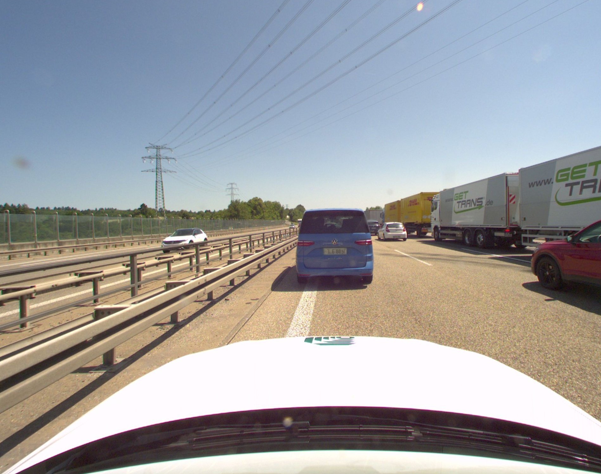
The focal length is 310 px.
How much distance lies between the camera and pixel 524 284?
6.77 metres

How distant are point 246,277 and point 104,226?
32433mm

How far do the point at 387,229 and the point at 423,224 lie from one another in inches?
216

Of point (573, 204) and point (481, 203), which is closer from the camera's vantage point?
point (573, 204)

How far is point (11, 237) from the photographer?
81.6ft

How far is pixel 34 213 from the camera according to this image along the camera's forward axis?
87.5 ft

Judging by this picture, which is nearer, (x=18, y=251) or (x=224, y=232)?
(x=18, y=251)

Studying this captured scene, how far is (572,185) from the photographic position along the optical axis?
9.43 metres

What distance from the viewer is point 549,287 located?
6268mm

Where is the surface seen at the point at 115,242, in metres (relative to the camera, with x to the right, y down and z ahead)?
(-19.08, 0.50, 33.96)

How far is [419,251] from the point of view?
590 inches

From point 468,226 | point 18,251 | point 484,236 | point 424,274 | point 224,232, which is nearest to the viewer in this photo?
point 424,274

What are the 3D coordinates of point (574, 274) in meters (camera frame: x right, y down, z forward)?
(5.36, 0.74, 5.62)

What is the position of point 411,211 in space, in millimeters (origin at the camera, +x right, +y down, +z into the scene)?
(11089, -2484, 29609)

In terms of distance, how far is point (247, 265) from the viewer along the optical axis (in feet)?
23.7

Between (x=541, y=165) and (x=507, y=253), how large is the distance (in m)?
4.11

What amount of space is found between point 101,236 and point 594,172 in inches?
1545

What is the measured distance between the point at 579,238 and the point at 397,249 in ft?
35.9

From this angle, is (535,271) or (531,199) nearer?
(535,271)

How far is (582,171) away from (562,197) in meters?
1.11

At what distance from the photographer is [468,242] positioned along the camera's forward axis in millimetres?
17392

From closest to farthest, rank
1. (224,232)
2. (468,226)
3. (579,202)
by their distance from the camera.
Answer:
(579,202) → (468,226) → (224,232)

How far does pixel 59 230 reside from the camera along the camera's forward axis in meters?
29.0
